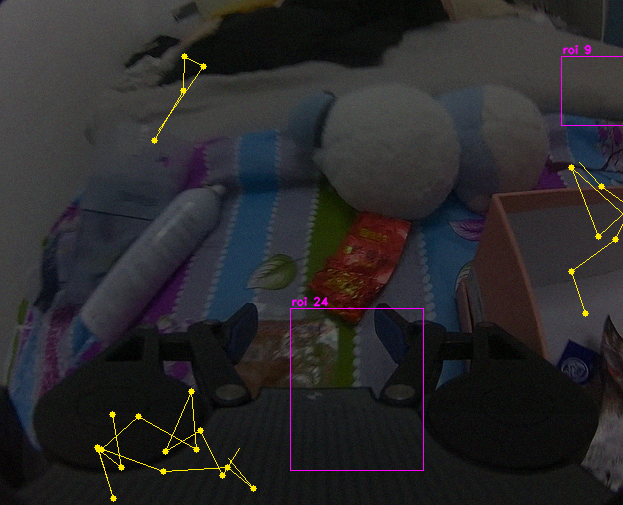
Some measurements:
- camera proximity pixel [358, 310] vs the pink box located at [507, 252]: The pink box located at [507, 252].
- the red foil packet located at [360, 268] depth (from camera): 243 mm.
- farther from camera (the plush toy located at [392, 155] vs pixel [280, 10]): Pixel [280, 10].
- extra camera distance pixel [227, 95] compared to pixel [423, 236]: 172 mm.
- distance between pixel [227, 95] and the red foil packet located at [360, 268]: 385 mm.
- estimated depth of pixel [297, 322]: 241 mm.
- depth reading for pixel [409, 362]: 69 mm.
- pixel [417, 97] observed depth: 234 mm.
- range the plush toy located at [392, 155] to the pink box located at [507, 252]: 140 mm.
